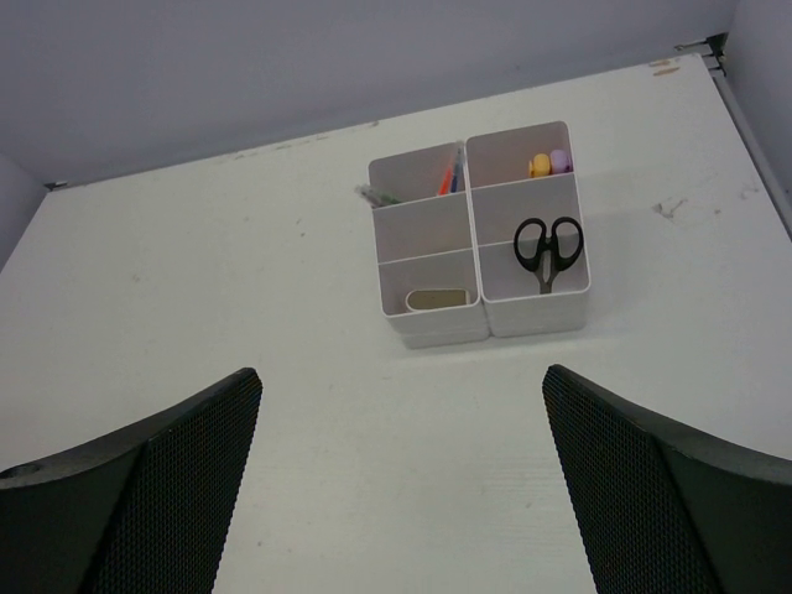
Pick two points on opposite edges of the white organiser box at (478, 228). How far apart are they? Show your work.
Physical span ≈ 18.6 cm
Endpoints: (468, 140), (490, 333)
Apparent span = √((490 - 468)² + (333 - 140)²) = 194 px
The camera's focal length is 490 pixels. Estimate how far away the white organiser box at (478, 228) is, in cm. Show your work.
Distance = focal length × physical span / apparent span = 490 × 18.6 / 194 = 47.0 cm
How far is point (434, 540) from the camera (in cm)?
40.9
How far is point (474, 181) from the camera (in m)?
0.47
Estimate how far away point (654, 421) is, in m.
0.10
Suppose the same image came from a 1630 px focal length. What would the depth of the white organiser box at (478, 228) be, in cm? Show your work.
Distance = focal length × physical span / apparent span = 1630 × 18.6 / 194 = 156.3 cm
